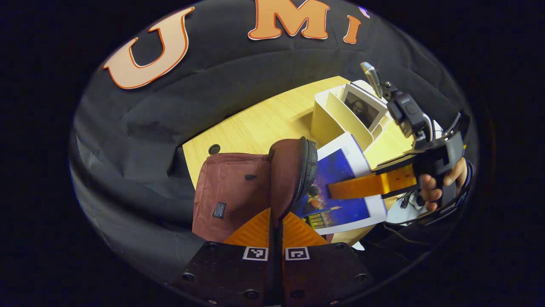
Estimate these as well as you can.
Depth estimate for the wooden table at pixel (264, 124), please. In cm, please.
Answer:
27.4 centimeters.
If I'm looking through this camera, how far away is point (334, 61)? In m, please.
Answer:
0.242 meters.
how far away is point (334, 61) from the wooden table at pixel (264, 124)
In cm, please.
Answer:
26.9 centimeters.
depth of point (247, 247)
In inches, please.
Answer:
2.5 inches.
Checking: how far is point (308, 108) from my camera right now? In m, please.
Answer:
0.280 meters.
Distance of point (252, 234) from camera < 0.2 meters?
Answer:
Yes.
